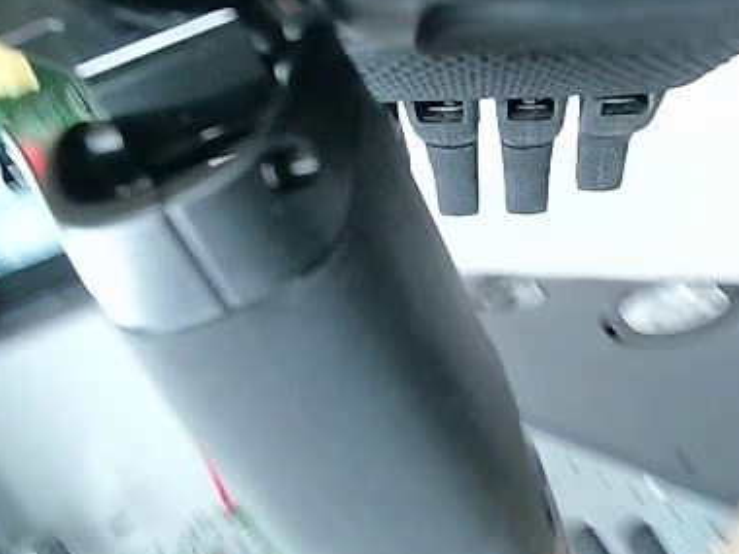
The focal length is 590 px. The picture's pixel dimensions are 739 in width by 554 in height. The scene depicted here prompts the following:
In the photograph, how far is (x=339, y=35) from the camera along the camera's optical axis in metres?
0.061

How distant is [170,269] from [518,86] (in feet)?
0.175

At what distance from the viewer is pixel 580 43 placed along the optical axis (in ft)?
0.195

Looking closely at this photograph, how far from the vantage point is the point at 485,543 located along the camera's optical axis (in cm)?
7.8

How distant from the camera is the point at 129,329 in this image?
5.9 cm

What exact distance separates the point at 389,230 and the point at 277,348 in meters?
0.016

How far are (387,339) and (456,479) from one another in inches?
0.89

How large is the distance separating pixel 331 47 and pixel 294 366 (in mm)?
31

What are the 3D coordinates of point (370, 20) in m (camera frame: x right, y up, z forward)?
(0.000, 0.026, 0.059)

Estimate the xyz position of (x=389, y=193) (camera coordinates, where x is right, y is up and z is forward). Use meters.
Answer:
(0.002, 0.009, 0.061)

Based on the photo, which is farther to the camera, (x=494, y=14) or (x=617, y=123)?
(x=617, y=123)

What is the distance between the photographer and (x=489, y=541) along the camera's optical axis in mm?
78

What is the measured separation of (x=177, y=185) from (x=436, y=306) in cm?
3.0

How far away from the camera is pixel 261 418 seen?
0.063 metres

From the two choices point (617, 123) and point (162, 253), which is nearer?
point (162, 253)

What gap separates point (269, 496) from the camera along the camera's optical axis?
0.070 meters

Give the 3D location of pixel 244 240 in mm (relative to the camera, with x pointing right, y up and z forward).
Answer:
(-11, 3, 53)

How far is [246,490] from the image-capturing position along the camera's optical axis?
2.80 inches

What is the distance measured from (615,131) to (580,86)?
0.218ft

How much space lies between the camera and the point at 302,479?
6.7 cm

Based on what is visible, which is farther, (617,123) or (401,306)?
(617,123)
